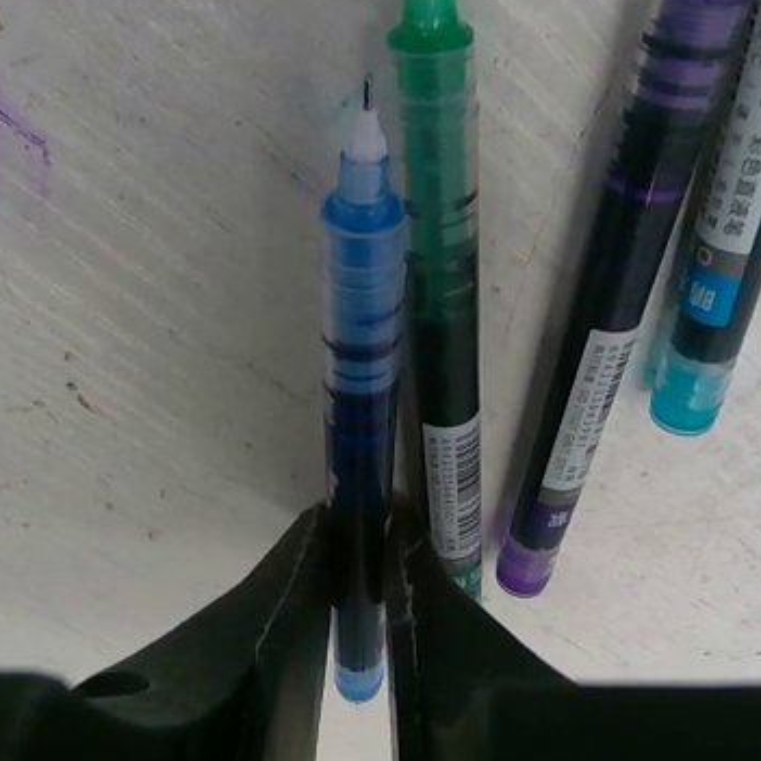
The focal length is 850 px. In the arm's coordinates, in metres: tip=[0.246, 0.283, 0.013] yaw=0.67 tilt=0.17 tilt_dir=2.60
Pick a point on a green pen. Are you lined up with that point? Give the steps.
Green pen: pixel (430, 42)
Going straight down, the gripper lands at: (359, 530)
Offset right in the image ≈ 0.010 m
Offset up in the image ≈ 0.084 m
Image right, in the arm's axes = (cos(yaw), sin(yaw)) = (cos(0.67), sin(0.67)) = (0.784, 0.621)
Image up, in the arm's axes = (-sin(yaw), cos(yaw)) = (-0.621, 0.784)
Move = offset right * image right + offset up * image up = 0.010 * (0.784, 0.621) + 0.084 * (-0.621, 0.784) = (-0.044, 0.072) m
New position = tip + move = (0.246, 0.283) + (-0.044, 0.072) = (0.202, 0.355) m
Distance to move = sqrt((-0.044)^2 + 0.072^2) = 0.084 m
Lined up (within 0.02 m)? 0.084 >= 0.02, so no
